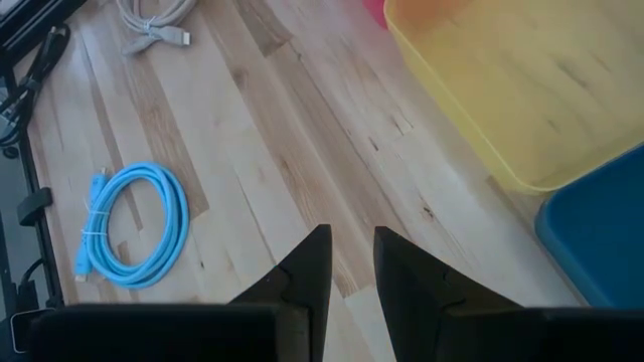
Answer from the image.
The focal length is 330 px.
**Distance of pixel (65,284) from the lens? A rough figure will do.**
40 centimeters

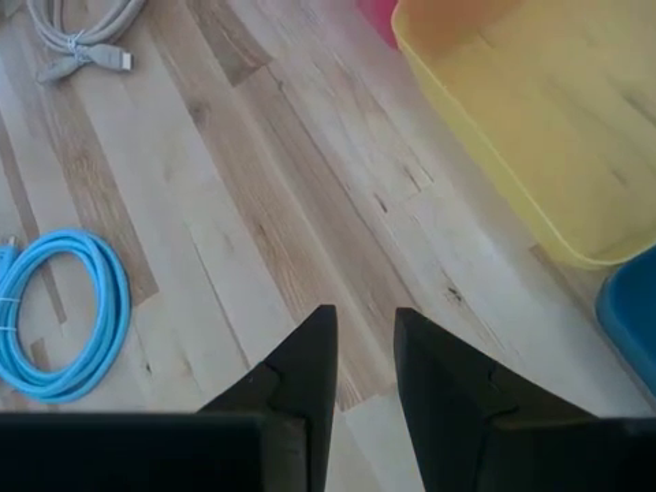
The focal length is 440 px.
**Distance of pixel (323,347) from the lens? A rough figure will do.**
8 centimeters

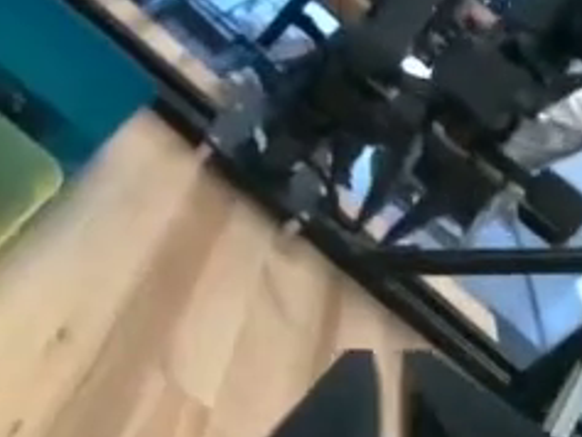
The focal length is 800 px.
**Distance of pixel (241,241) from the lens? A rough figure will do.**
69 centimeters

